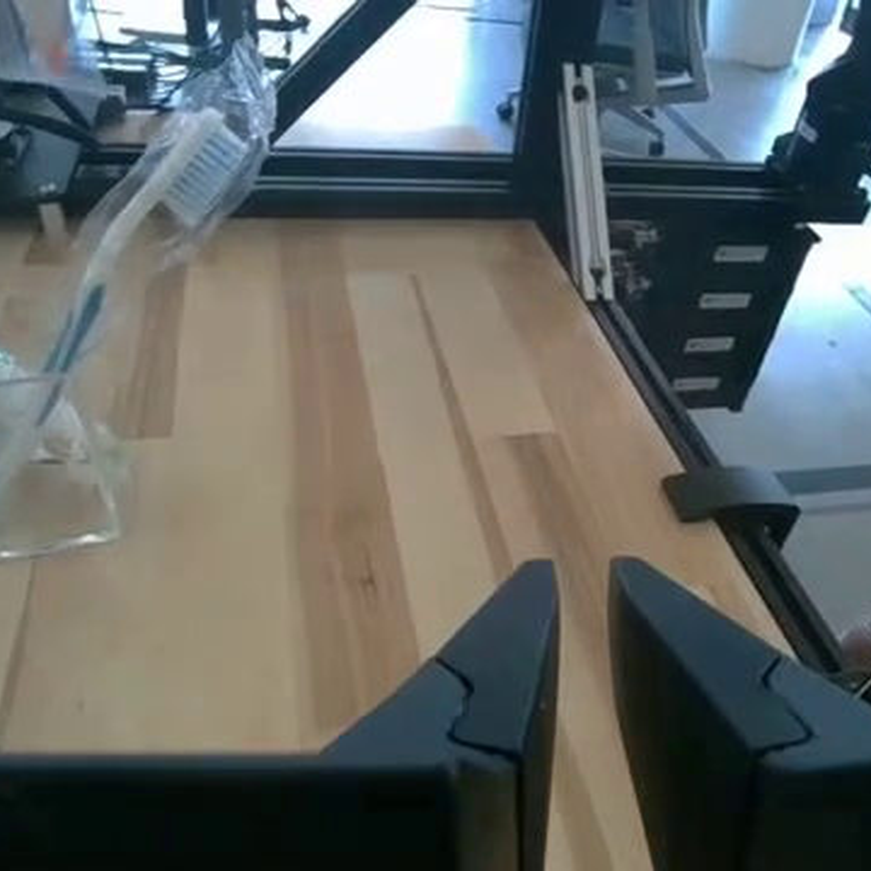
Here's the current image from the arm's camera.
Per the wrist feed, pointing the jaws at the toothbrush located at column 199, row 168 needs a move up.
Laterally, the toothbrush located at column 199, row 168 lies away from the gripper tips by 9.9 centimeters left.
The fingertips would come level with the toothbrush located at column 199, row 168 after a forward move of 13.3 centimeters.
